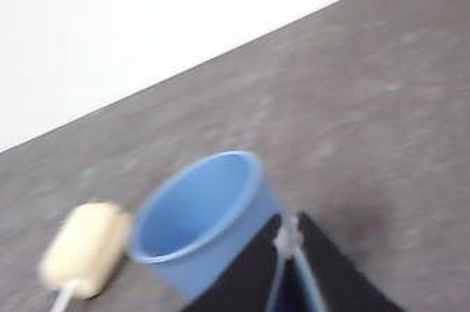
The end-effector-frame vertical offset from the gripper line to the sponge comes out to 0.23 m down.
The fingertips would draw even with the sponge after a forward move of 0.33 m.
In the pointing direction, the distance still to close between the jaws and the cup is 0.22 m.
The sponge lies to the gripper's left.
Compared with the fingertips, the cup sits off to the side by 0.05 m to the left.
